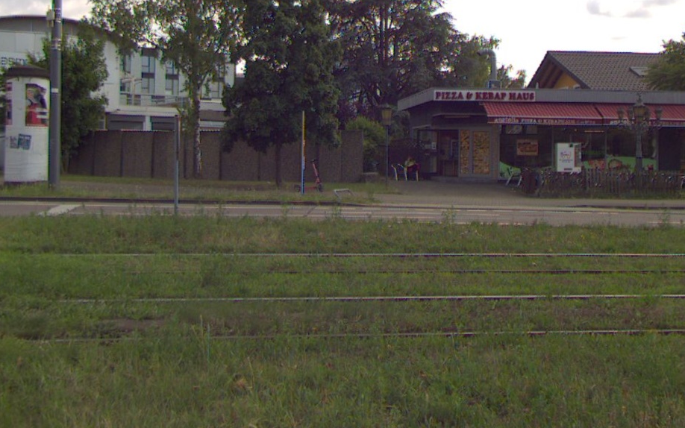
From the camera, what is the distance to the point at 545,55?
43.6 meters

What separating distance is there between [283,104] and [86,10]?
30.9 ft

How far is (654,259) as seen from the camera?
10.1m

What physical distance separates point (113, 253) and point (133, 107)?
47.4 meters

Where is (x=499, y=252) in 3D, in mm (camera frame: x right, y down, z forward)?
(2205, 505, 10475)

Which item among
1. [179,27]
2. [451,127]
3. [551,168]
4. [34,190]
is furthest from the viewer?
[451,127]

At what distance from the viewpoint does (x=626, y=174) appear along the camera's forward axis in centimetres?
2746

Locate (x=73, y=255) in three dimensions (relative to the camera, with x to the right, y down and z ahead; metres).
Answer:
(-3.35, 0.48, 9.23)

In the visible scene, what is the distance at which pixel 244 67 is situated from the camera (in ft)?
91.7

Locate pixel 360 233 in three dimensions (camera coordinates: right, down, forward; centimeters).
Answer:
(29, 28, 1157)

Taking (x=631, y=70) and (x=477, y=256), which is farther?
(x=631, y=70)

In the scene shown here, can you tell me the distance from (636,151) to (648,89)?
2.77 meters

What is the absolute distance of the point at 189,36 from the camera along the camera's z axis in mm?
28854

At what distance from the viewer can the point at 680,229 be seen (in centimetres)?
1269

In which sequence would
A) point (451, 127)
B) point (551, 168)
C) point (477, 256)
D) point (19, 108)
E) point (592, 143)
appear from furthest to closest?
point (592, 143) > point (451, 127) > point (551, 168) > point (19, 108) > point (477, 256)

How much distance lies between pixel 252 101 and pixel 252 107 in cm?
26

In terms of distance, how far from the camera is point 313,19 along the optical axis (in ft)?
93.9

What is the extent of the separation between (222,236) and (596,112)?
22868 mm

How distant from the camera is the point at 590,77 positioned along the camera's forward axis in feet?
125

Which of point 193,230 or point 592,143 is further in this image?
point 592,143

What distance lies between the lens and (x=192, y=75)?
101 ft

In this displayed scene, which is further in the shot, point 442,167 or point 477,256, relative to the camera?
point 442,167

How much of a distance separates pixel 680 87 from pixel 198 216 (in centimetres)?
2624
